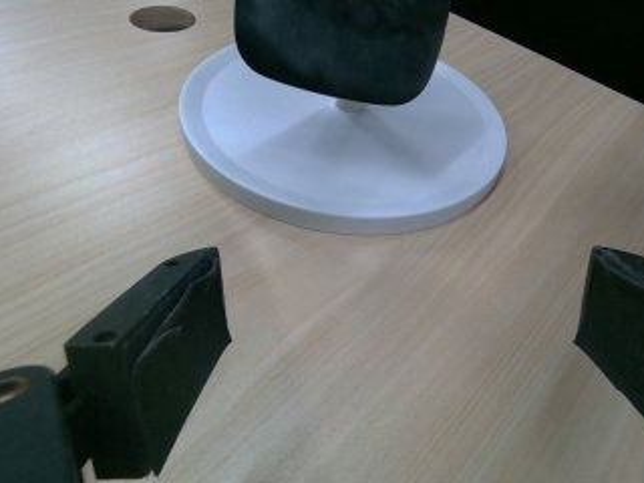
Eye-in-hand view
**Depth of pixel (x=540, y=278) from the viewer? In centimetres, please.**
21.3 cm

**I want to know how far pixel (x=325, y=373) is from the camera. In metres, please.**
0.174 m

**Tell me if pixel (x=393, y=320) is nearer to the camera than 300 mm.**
yes

